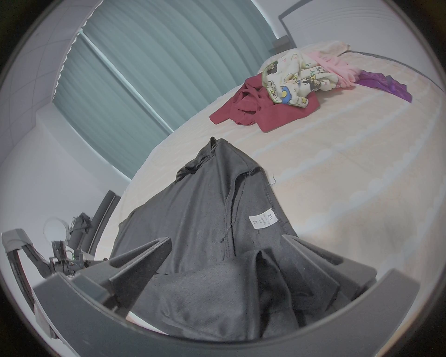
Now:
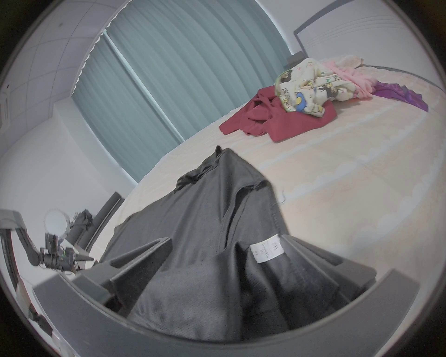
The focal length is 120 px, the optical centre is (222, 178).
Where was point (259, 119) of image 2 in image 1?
[249, 110]
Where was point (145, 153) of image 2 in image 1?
[135, 148]
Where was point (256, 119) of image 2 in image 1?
[245, 110]
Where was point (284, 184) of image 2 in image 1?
[274, 169]
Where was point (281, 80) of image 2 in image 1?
[267, 72]
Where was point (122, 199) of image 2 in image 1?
[118, 197]
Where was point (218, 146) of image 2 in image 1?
[212, 137]
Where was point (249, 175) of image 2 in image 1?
[243, 163]
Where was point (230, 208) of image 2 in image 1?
[231, 191]
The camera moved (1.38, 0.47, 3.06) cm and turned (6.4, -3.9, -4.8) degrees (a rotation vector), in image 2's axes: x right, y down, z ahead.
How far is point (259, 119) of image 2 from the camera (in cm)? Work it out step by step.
Same point in image 1: (249, 110)
Lens distortion: too large to triangulate
Estimated depth ≈ 26.7 cm
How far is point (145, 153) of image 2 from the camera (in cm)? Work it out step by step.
Same point in image 1: (135, 148)
Lens distortion: too large to triangulate
Estimated depth ≈ 186.8 cm
